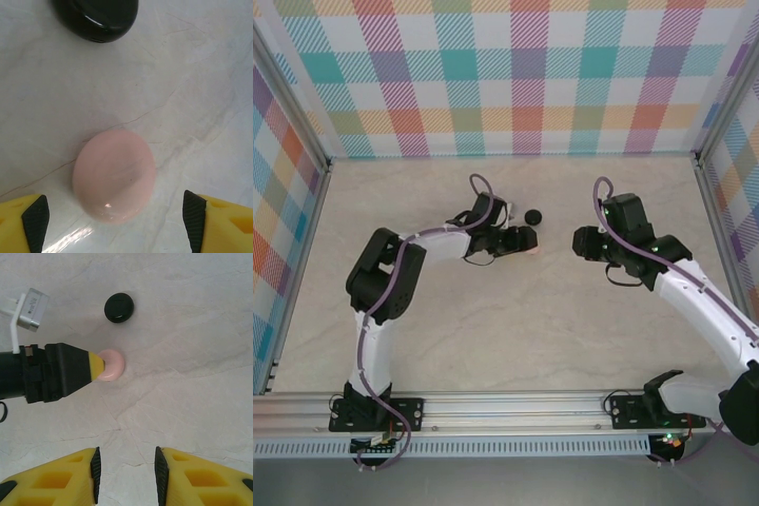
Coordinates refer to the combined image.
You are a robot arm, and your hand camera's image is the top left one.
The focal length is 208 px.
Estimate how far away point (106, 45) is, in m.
0.12
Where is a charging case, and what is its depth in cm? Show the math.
Location: (113, 182)
Opposite edges: (99, 218), (130, 130)
Size in pixels = √((130 − 99)² + (218 − 130)²) = 93 px
Real size ≈ 5.0 cm
Depth = focal length × real size / size in pixels = 208 × 5.0 / 93 = 11.2 cm
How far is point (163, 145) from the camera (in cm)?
15.4
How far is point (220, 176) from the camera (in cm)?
21.1
